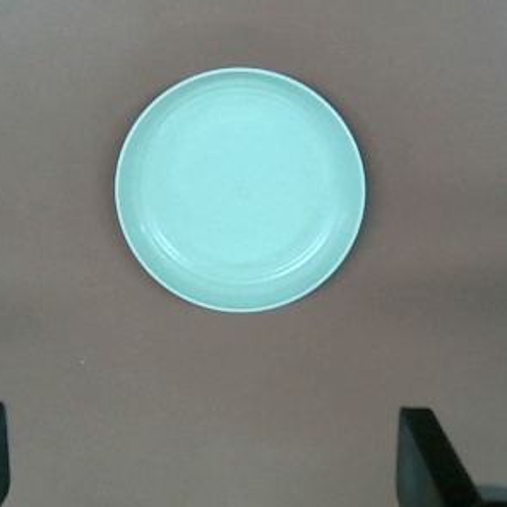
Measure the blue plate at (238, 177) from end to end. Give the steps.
Actual size ≈ 19.8 cm
Edges: (115, 190), (363, 190)
Size in pixels = 363 - 115 = 248 px
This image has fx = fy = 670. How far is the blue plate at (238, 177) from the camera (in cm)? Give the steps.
Depth = focal length · actual size / size in pixels = 670 · 19.8 / 248 = 53.5 cm
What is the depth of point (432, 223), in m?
0.553
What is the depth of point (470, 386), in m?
0.579
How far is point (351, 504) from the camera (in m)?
0.605
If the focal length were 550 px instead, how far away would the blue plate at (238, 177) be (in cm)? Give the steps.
Depth = focal length · actual size / size in pixels = 550 · 19.8 / 248 = 43.9 cm
